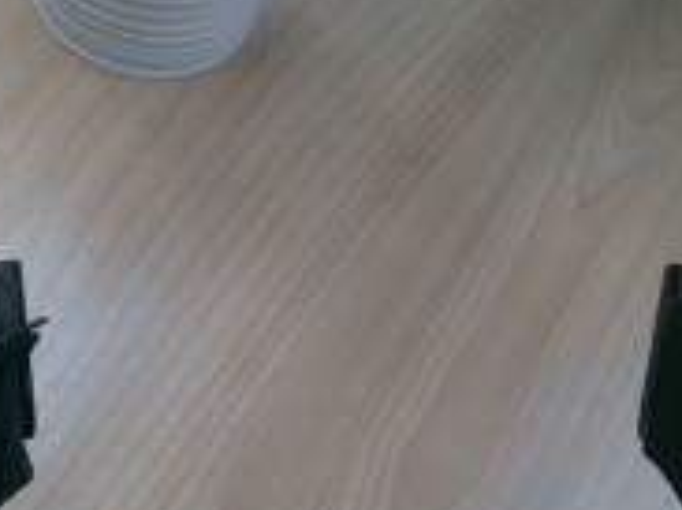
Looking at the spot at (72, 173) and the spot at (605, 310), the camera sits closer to the spot at (72, 173).
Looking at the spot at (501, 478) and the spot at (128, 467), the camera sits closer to the spot at (128, 467).
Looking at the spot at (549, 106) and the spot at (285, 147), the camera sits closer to the spot at (285, 147).
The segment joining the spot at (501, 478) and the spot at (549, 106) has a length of 0.131 meters.
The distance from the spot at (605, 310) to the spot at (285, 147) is 0.111 meters.
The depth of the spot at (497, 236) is 0.258 meters.
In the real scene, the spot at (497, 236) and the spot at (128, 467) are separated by 0.132 meters, point to point.
